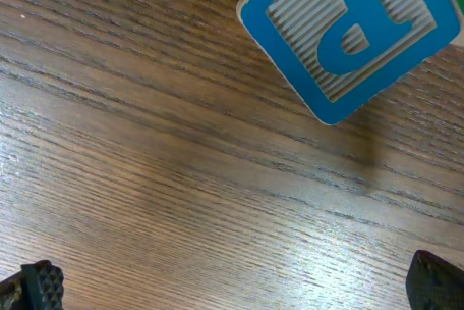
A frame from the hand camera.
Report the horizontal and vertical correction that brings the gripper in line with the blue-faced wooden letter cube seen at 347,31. 2.3 cm right, 6.7 cm up
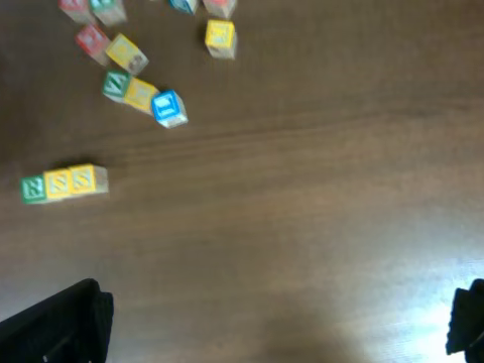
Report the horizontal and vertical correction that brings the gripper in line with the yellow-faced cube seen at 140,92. 14.9 cm left, 0.6 cm up
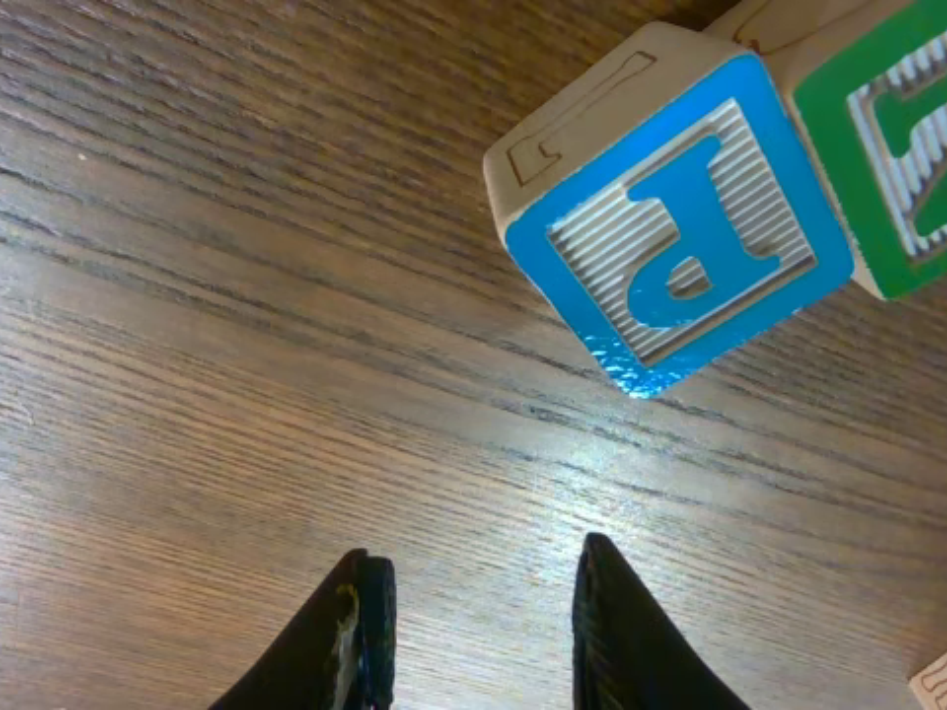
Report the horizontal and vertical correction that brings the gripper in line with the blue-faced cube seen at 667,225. 2.3 cm right, 5.5 cm up
